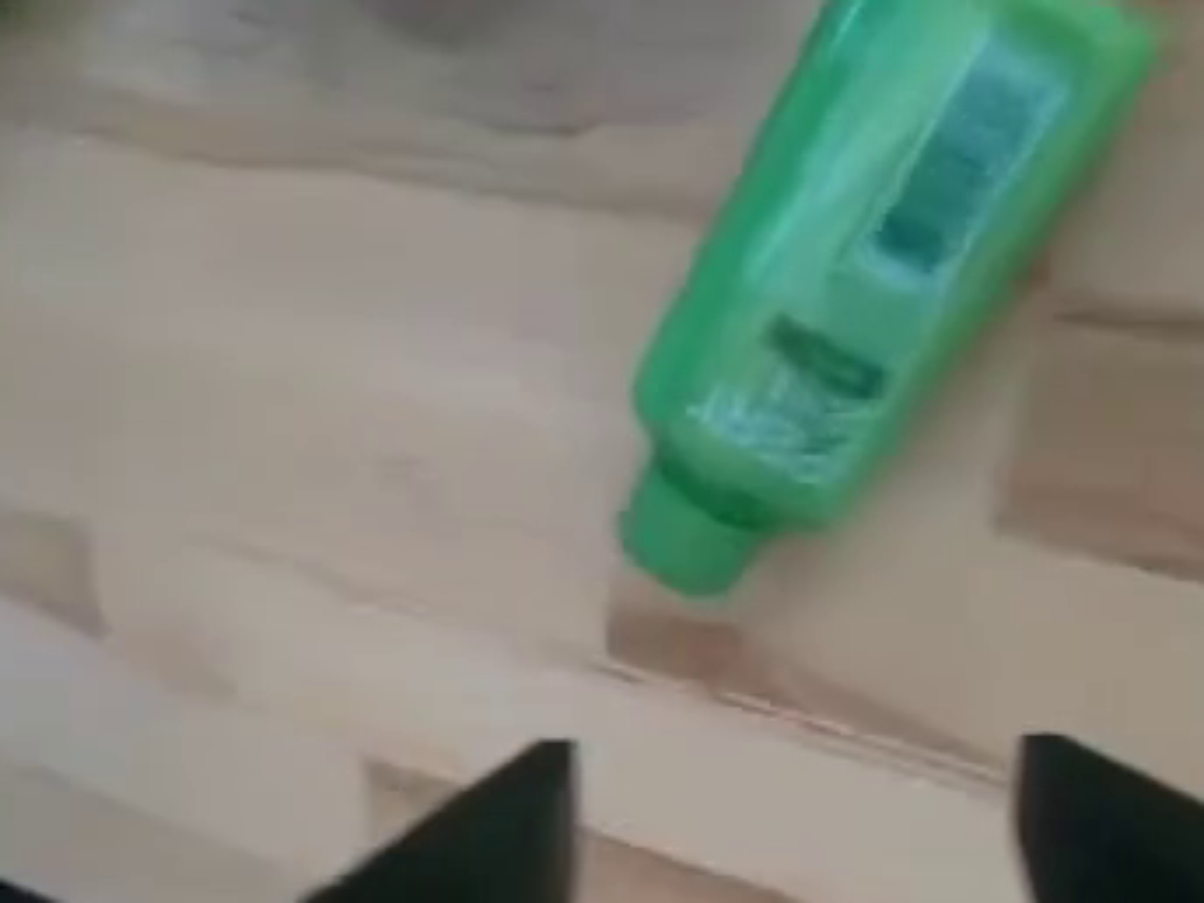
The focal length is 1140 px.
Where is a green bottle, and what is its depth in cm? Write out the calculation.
Pixel: (880, 250)
Edges: (725, 199), (974, 335)
Size in the image = √((974 - 725)² + (335 - 199)²) = 284 px
Actual size ≈ 3.7 cm
Depth = focal length · actual size / size in the image = 1140 · 3.7 / 284 = 14.9 cm
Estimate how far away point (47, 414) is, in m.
0.246
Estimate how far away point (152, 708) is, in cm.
27.9
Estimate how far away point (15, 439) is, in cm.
25.4
